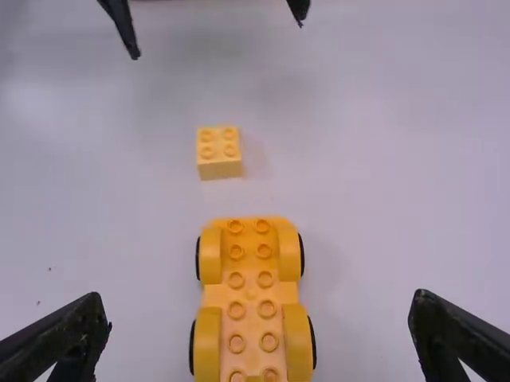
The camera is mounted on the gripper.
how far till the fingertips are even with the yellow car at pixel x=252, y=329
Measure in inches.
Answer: Approximately 1.6in
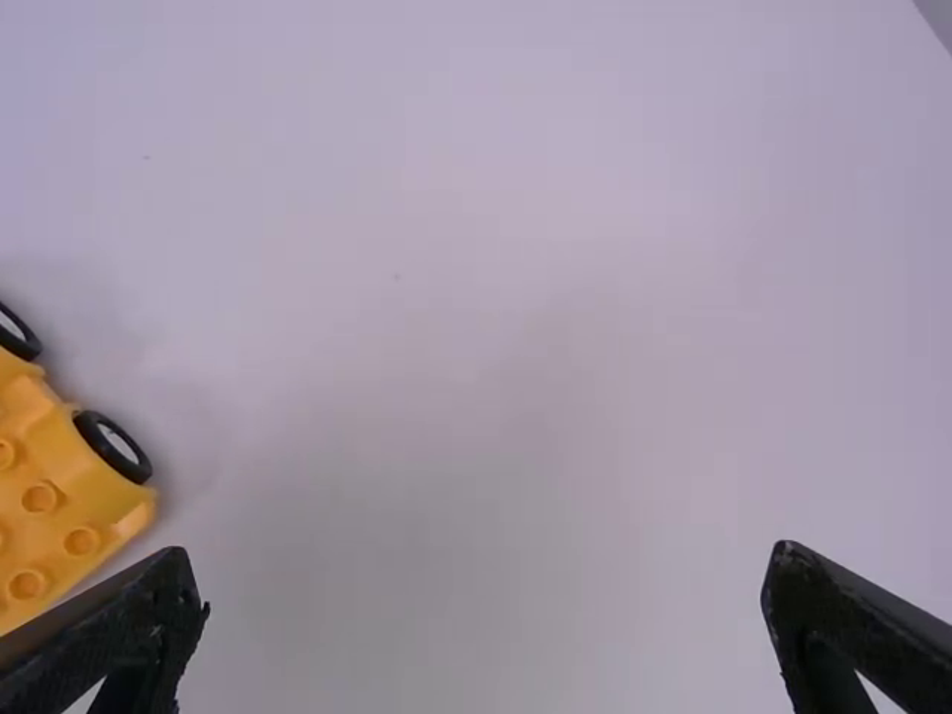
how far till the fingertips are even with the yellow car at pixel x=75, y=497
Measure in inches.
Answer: Approximately 2.1in
